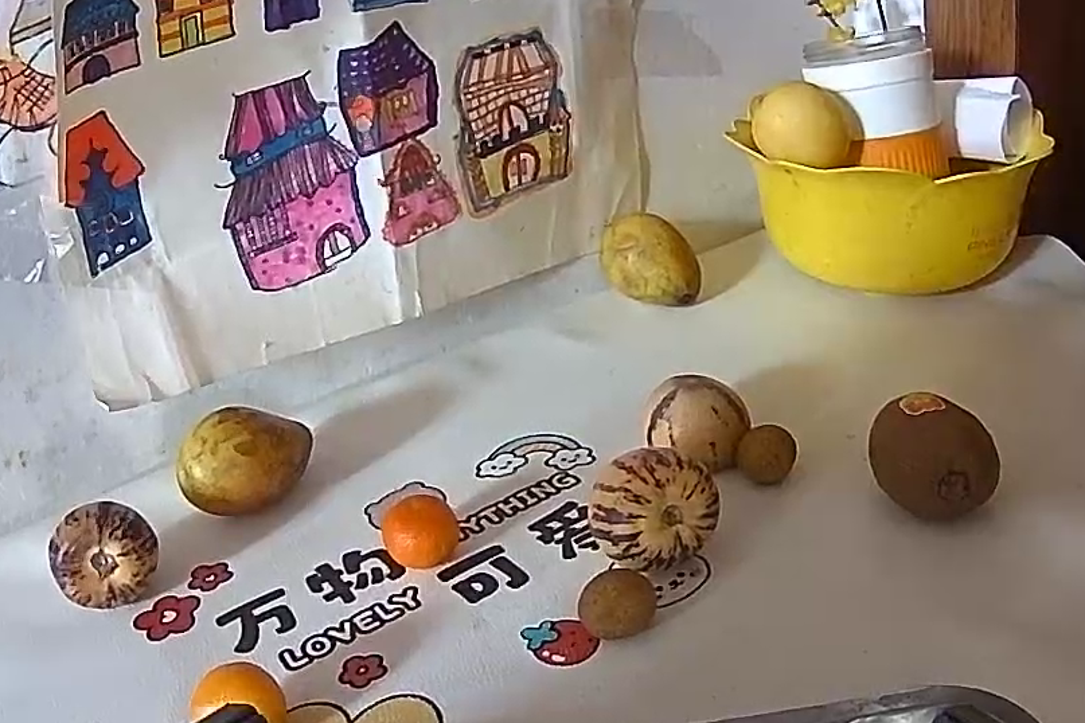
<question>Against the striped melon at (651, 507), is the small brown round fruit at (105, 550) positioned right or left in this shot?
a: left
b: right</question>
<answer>a: left</answer>
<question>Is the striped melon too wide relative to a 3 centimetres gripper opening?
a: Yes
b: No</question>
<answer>a: Yes</answer>
